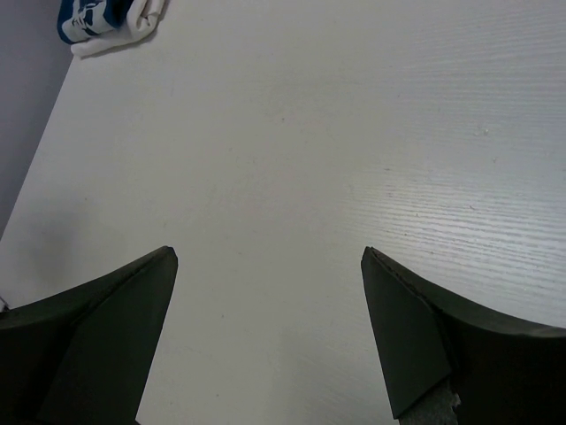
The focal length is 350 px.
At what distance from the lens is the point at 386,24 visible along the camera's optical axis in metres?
0.323

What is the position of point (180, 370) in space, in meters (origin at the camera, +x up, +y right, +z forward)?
(-0.152, -0.102, 0.344)

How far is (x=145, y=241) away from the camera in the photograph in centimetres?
42.7

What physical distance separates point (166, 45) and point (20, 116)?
39.3cm

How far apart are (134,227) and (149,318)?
1.169 feet

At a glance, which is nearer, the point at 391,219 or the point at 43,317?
the point at 43,317

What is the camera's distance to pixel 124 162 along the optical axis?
49.9 cm

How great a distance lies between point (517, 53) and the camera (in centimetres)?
25.5

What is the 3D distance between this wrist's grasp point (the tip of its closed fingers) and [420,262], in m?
0.150

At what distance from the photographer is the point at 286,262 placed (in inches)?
12.31

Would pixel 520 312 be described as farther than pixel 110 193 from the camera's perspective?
No

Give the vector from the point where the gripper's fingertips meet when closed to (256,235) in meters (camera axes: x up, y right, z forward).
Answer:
(-0.001, -0.019, 0.189)

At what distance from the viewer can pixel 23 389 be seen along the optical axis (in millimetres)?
64

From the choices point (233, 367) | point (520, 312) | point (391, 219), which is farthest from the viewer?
point (233, 367)

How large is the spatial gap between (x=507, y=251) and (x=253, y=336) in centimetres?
21.1

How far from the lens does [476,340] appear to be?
0.209ft

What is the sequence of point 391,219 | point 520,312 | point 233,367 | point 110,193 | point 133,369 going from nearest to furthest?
point 133,369
point 520,312
point 391,219
point 233,367
point 110,193

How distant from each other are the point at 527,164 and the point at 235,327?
26.8 cm

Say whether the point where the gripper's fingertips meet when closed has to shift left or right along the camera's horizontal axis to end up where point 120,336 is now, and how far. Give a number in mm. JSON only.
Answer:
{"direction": "left", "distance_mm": 41}

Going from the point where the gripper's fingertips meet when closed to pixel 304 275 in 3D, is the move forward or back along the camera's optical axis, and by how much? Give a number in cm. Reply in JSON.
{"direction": "forward", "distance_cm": 15.1}

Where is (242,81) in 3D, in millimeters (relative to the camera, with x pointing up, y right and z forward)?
(161, -48, 409)

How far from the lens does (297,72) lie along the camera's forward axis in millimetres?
367

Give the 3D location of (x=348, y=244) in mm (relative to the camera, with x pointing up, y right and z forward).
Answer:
(-22, 54, 286)

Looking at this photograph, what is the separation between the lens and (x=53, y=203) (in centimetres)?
58.4

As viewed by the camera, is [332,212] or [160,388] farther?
[160,388]

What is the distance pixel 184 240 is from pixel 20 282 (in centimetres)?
38.2

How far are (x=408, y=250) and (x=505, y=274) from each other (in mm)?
64
